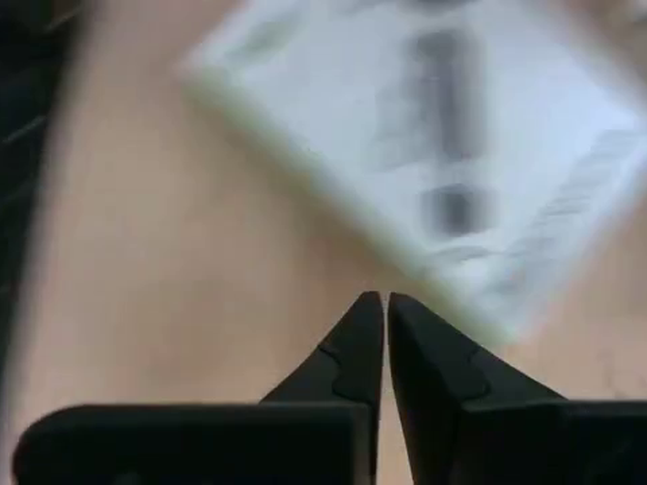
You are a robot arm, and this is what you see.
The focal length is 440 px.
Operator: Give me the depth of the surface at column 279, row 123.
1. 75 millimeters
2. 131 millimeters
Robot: 2
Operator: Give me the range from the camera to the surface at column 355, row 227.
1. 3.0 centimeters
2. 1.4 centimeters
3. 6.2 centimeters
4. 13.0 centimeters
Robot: 4
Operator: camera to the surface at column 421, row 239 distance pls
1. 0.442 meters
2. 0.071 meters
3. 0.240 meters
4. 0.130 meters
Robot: 4
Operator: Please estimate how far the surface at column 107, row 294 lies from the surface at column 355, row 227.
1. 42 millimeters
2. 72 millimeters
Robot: 2
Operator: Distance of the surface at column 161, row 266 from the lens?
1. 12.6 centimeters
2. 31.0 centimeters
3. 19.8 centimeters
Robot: 1
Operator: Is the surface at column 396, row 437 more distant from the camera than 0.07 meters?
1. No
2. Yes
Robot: 2
